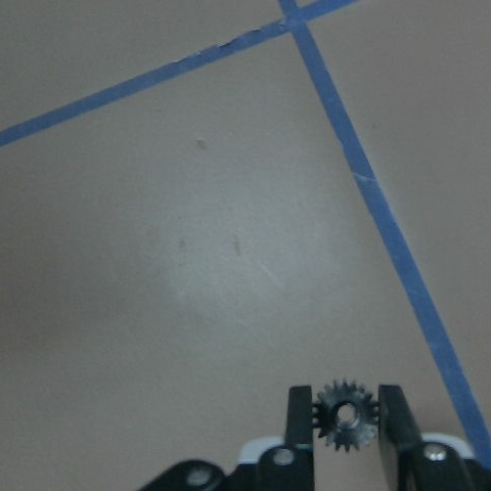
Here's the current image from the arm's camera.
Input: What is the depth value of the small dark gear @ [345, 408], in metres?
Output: 0.149 metres
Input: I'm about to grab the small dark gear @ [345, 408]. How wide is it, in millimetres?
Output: 18 millimetres
